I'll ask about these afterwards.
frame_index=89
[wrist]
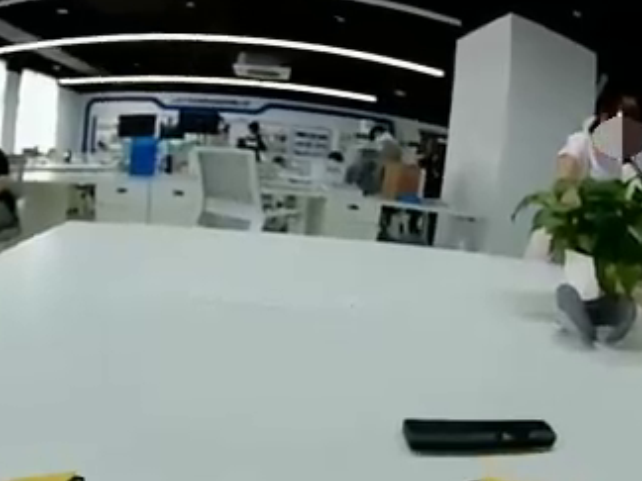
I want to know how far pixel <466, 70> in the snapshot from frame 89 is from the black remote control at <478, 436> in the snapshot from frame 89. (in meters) around 3.81 m
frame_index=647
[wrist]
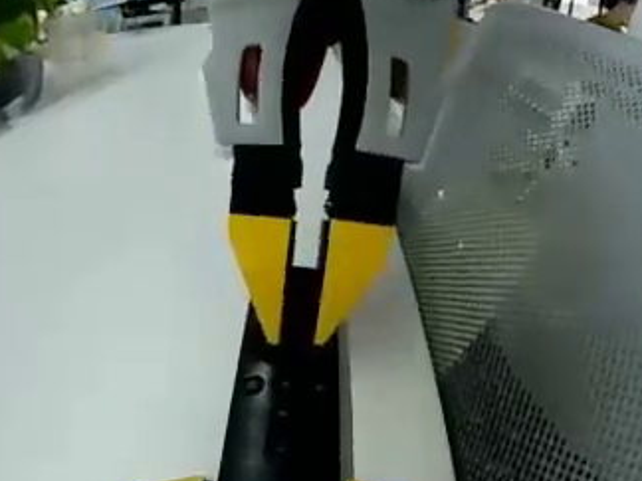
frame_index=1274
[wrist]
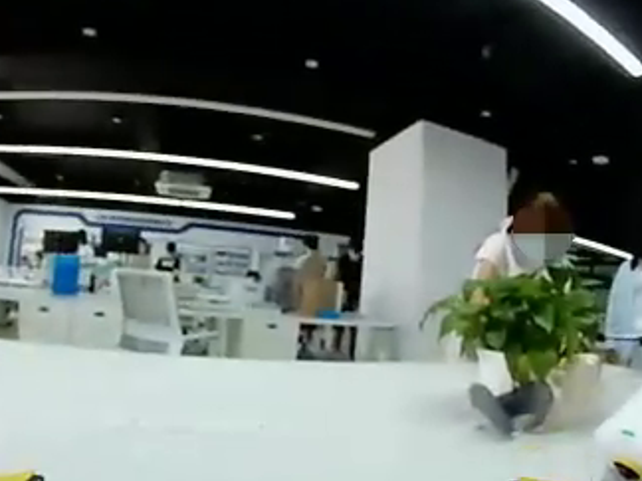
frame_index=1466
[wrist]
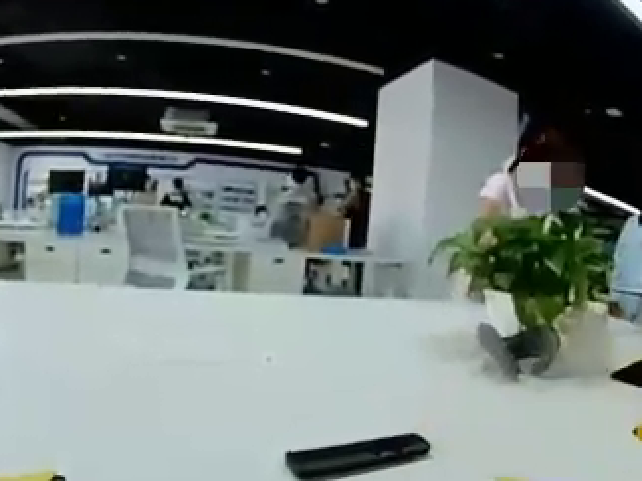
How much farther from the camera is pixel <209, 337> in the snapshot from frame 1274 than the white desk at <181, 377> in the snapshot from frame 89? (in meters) 2.58 m
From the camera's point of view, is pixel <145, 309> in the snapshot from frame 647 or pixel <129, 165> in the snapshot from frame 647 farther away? pixel <129, 165> in the snapshot from frame 647
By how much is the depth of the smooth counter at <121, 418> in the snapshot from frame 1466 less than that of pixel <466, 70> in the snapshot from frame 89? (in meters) 3.09 m
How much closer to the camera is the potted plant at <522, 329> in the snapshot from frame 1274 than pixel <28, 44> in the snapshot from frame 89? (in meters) 3.17 m
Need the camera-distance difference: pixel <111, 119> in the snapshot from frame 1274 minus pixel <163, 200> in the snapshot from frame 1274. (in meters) around -1.36 m
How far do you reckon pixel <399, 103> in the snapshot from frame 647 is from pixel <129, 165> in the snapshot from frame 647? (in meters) around 0.25 m
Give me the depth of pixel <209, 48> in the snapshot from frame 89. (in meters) around 5.05 m
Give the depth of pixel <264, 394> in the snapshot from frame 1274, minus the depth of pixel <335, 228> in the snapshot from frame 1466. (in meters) -2.48 m
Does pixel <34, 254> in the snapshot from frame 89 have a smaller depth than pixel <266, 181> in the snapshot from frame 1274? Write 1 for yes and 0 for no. 1
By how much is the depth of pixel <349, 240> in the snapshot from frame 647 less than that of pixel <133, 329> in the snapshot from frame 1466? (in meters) 0.57 m
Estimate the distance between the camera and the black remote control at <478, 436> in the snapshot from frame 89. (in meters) around 0.32 m
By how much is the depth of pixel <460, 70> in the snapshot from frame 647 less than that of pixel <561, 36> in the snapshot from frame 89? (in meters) 2.51 m
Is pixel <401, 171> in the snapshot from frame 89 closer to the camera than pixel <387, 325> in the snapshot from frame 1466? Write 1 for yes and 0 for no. 0
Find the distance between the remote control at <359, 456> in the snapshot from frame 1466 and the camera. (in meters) around 0.36 m
